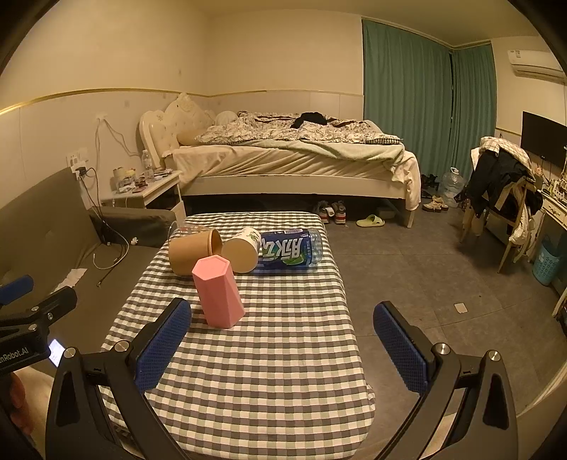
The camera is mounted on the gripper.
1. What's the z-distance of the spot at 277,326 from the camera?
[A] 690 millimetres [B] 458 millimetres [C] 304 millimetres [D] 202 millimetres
C
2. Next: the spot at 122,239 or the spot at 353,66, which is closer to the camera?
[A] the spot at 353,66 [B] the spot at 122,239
B
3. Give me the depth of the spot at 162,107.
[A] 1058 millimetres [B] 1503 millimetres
B
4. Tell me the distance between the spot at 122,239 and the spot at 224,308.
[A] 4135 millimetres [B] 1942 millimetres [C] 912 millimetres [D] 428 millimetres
C
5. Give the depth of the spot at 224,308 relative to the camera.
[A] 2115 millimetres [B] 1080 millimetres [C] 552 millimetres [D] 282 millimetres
D
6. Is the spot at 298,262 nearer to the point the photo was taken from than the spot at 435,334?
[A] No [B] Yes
B
